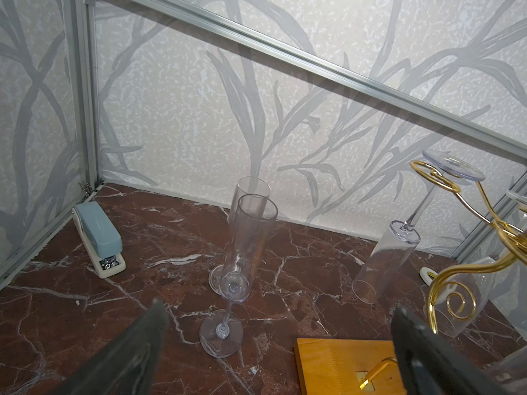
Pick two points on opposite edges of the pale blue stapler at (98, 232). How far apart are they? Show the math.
True size ~ 14.1 cm
Endpoints: (85, 202), (116, 273)
Size in the image = sqrt((116 - 85)**2 + (273 - 202)**2) = 77 px
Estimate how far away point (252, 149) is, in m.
0.61
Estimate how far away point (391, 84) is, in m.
0.56
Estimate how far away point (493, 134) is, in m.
0.60
